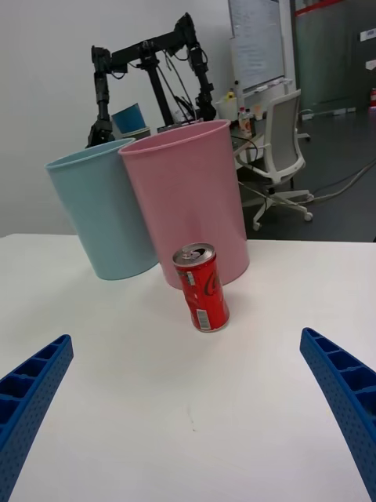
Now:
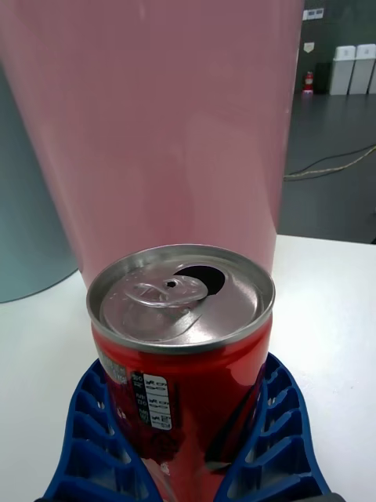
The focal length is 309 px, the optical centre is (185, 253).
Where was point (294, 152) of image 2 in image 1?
[357, 172]
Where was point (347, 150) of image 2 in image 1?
out of view
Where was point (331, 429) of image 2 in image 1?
[255, 309]
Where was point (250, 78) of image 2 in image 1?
[207, 184]
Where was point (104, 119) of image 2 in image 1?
[164, 201]
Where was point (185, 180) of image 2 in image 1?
[191, 217]
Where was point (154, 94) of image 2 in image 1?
[178, 194]
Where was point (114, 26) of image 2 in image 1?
[165, 179]
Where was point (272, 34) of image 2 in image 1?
[213, 171]
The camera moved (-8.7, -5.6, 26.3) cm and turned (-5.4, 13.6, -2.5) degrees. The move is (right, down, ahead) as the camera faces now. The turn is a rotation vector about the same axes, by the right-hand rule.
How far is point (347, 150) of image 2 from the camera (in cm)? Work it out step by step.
Match in image 1: out of view, so can't triangulate
Estimated depth ≈ 310.8 cm
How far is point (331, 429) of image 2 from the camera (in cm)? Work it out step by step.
Match in image 1: (255, 309)
Lens distortion: small
Without the rotation = (255, 309) rotated by (5.4, -13.6, 2.5) degrees = (178, 280)
Disparity in x = 178 − 331 = -153 px
Pixels from centre = 178 − 185 = -7 px
Depth = (focal length × move right − pixels from centre × move ahead) / disparity = (309 × (-8.7) − (-7) × 26.3) / (-153) = (-2688.3 − (-184.1)) / (-153) = -2504.2 / (-153) = 16.4 cm
